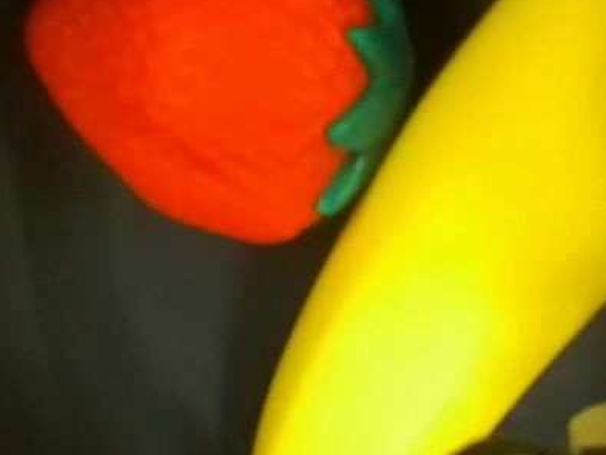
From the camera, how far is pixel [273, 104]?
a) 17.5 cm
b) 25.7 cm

a

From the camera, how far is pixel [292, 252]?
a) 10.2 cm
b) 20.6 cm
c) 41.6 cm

b

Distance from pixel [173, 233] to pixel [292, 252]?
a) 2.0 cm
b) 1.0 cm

a

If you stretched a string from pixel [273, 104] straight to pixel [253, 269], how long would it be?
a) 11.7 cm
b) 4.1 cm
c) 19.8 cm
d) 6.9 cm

b

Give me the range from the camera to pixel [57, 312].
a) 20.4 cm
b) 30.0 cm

a

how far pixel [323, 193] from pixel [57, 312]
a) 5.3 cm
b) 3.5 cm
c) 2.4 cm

a

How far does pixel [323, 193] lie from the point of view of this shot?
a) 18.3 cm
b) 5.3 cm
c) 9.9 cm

a

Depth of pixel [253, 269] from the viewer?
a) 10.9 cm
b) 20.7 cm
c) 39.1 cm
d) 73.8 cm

b

